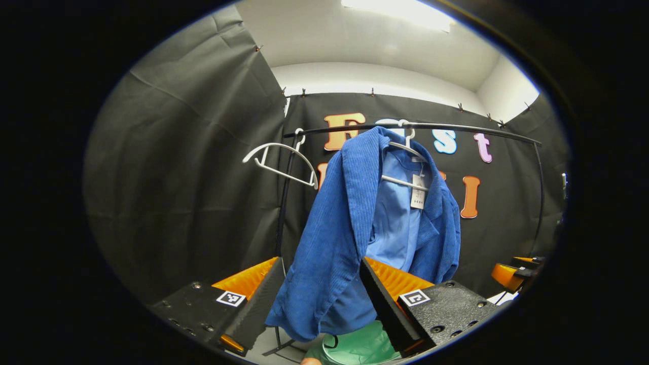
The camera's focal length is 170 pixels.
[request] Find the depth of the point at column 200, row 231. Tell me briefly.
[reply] From the viewpoint of this photo, the point at column 200, row 231 is 45.1cm away.
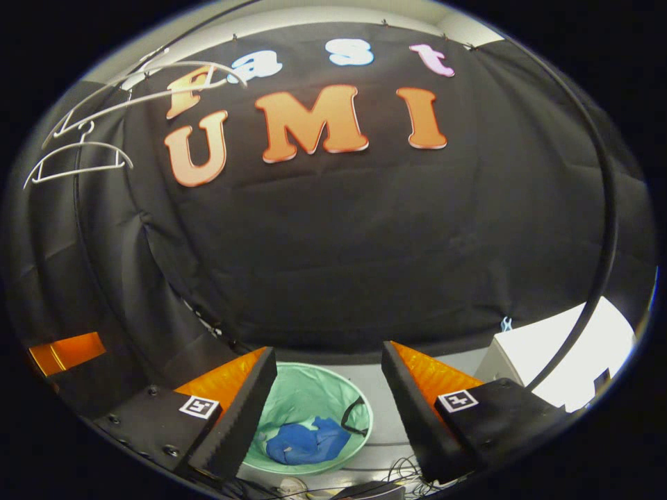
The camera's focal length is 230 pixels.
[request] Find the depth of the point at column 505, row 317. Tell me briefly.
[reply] From the viewpoint of this photo, the point at column 505, row 317 is 99.9cm away.
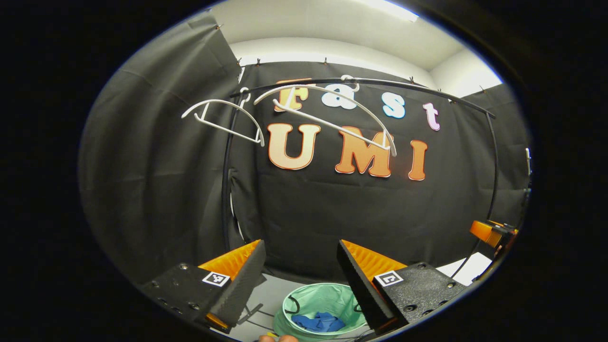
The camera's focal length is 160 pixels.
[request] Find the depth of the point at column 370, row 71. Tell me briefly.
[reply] From the viewpoint of this photo, the point at column 370, row 71 is 76.6cm away.
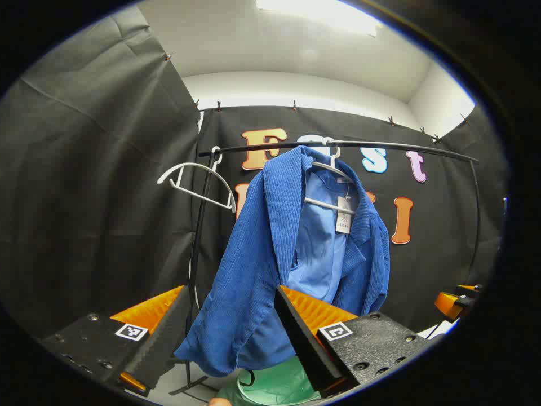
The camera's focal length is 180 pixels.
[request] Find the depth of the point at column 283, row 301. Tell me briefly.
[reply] From the viewpoint of this photo, the point at column 283, row 301 is 12.3cm away.
